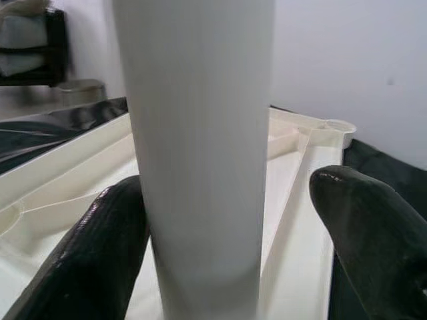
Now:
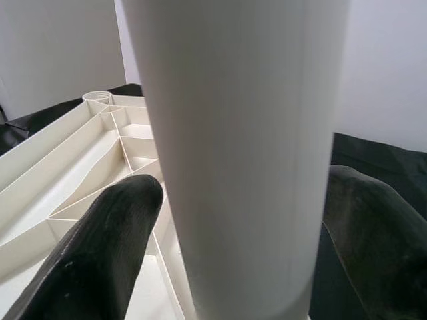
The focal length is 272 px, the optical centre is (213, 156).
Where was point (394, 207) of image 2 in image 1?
on the gripper
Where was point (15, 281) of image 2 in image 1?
hidden
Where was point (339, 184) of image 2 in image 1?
on the gripper
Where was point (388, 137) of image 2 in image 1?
out of view
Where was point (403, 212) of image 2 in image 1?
on the gripper
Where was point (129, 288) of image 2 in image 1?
on the gripper
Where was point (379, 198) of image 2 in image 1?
on the gripper
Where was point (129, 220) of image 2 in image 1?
on the gripper
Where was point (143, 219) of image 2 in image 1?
on the gripper
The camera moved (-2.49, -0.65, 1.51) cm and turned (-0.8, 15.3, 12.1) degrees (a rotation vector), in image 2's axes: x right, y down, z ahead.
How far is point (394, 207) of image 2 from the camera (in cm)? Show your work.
Same point in image 1: it moves with the camera, so can't triangulate
Estimated depth ~ 6.5 cm
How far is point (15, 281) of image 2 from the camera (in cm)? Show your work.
Same point in image 1: hidden, so can't triangulate
Estimated depth ~ 23.2 cm
